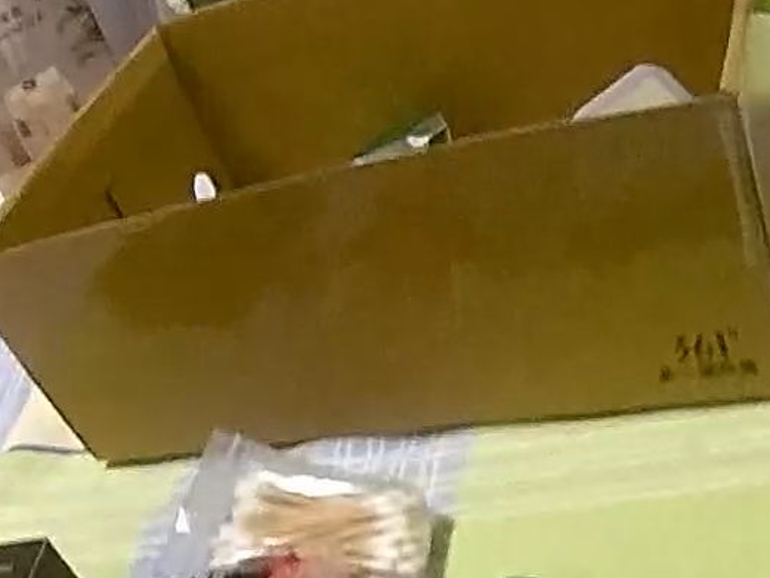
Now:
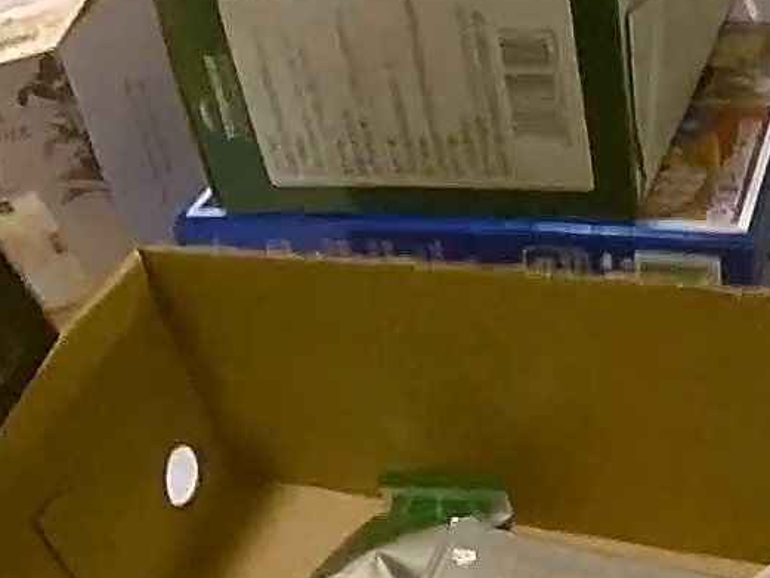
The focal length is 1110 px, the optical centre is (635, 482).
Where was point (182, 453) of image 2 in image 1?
[201, 178]
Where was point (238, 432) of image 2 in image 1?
[239, 149]
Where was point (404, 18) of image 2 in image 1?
out of view
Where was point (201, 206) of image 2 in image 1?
hidden
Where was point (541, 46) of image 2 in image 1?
out of view
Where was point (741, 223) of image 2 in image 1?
out of view
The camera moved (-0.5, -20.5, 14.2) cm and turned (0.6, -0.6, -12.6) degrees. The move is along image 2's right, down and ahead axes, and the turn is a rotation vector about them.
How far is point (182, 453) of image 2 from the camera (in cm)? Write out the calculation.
Match in image 1: (201, 178)
Lens distortion: too large to triangulate
Depth by eye ≈ 44.2 cm
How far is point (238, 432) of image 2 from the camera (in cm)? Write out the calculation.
Match in image 1: (239, 149)
Lens distortion: too large to triangulate
Depth by eye ≈ 45.6 cm
